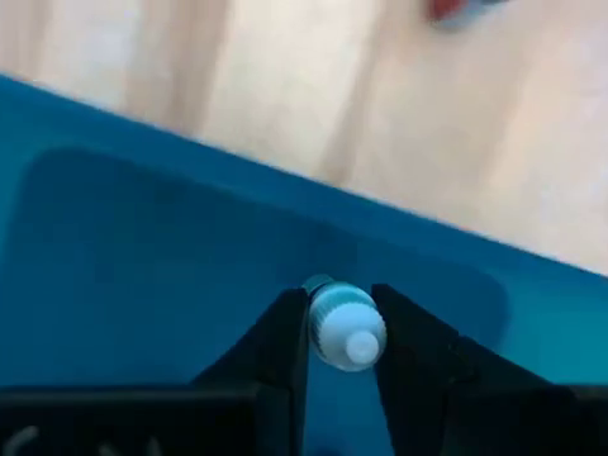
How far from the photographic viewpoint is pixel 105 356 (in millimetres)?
118

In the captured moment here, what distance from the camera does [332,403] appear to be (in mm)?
133

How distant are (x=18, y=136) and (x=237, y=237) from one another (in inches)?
2.48

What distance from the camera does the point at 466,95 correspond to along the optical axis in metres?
0.13

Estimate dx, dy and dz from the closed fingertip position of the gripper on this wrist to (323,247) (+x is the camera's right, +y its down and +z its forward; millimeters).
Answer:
(-3, -13, 15)

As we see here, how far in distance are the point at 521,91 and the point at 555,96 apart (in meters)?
0.01

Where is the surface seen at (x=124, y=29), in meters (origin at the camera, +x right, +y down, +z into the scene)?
(-0.049, -0.054, 0.111)

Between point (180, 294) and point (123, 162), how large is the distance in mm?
40

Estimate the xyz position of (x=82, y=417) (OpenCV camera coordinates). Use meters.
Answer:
(-0.019, 0.016, 0.035)

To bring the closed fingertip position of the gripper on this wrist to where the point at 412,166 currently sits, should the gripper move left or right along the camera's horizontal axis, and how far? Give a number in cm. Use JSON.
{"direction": "right", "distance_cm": 2.5}

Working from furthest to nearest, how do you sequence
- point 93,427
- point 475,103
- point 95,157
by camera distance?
1. point 475,103
2. point 95,157
3. point 93,427

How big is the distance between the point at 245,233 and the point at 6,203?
64mm

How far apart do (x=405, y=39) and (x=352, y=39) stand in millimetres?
17

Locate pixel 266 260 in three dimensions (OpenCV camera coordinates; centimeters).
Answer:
(-1.1, 1.0, 12.1)

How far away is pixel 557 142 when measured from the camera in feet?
0.45

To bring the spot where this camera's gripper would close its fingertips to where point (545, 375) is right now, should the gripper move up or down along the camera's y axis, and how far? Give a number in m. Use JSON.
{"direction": "down", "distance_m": 0.034}

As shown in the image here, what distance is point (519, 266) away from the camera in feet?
0.46

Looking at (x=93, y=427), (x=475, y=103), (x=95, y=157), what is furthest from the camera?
(x=475, y=103)

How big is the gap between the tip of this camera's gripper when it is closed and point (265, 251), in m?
0.03

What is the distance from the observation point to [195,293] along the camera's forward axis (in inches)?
4.68

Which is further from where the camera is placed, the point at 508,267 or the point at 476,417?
the point at 508,267

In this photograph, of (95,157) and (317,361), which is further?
(317,361)

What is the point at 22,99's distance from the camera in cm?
10.5

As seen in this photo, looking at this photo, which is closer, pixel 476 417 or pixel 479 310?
pixel 476 417

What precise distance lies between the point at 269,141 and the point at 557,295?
0.11 meters

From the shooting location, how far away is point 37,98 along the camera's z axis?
0.11 m

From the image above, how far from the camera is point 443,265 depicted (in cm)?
13.4
